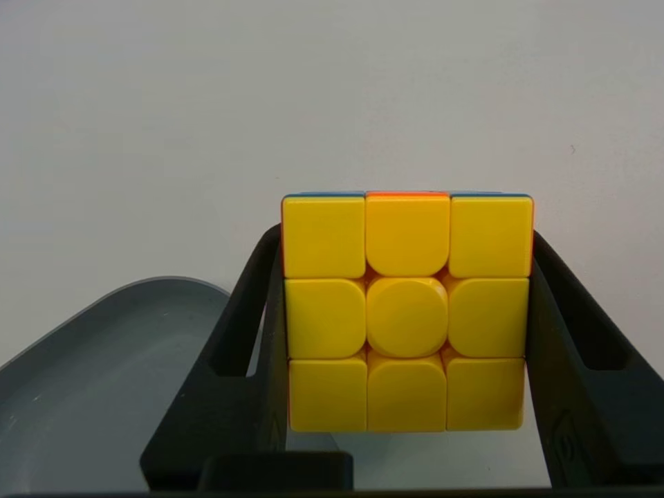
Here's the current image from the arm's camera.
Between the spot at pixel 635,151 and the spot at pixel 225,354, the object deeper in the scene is the spot at pixel 635,151.
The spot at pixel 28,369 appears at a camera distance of 17.6cm.
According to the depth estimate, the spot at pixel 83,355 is 18.4cm from the camera.
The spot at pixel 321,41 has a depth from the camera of 21.7cm.
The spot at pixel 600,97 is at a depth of 18.5cm.
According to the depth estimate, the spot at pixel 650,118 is 17.9cm from the camera.
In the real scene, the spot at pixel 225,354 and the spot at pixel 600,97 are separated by 18.8cm, point to point.
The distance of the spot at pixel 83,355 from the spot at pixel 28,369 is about 1.8cm.
